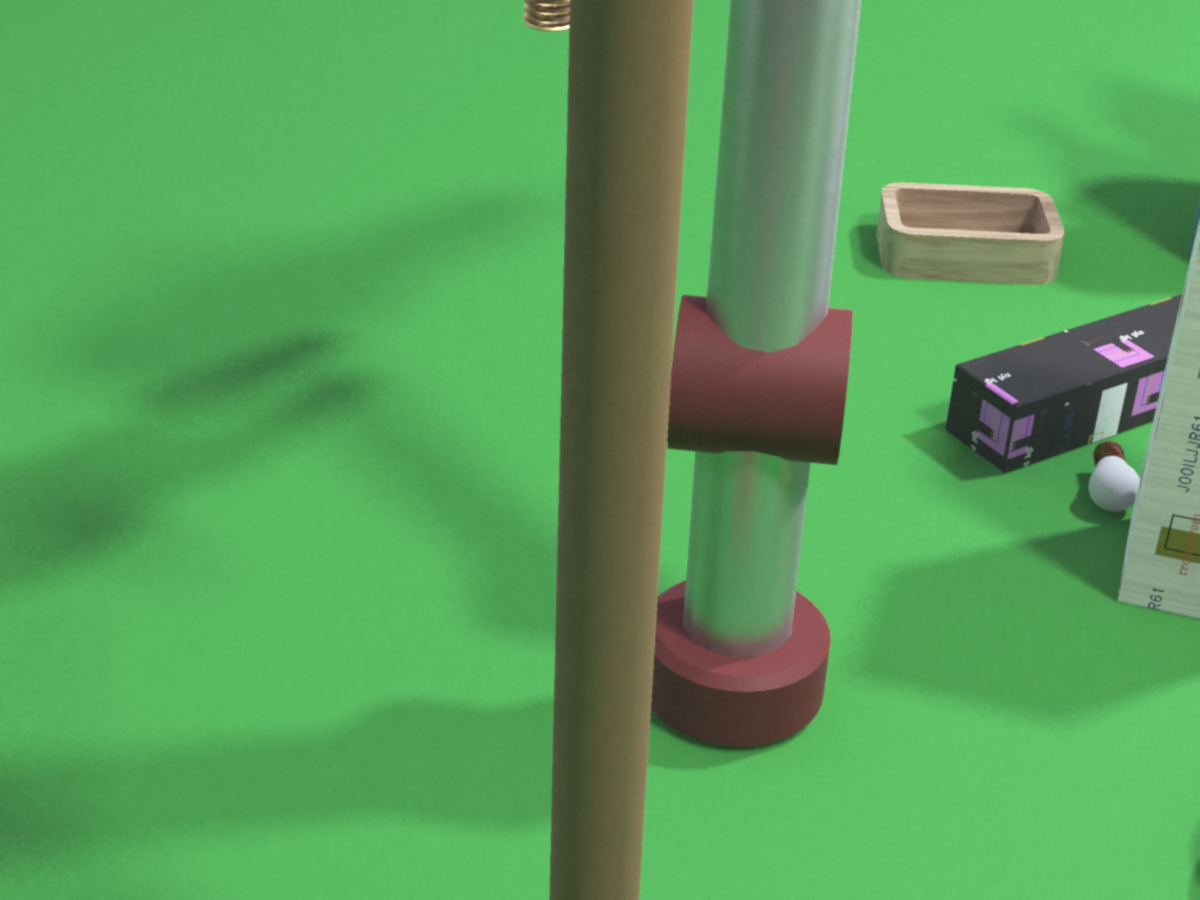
> What distance separates the tray at pixel <969, 247> from point <193, 760>?
533 millimetres
> Is the camera closer to point <874, 807> than to the bulb at pixel <1112, 478>?
yes
> Can you tell if the tray at pixel <969, 247> is more than 580 millimetres away from the camera?
yes
> What's the range from the camera to point <1005, 455>?
873 millimetres
> Tell me how far into the scene point <726, 434> sits, measured from the camera.
646 millimetres
> When you look at this picture and think about how far things are from the camera, which would you say is nearer, point <628, 559> or point <897, 506>?
point <628, 559>
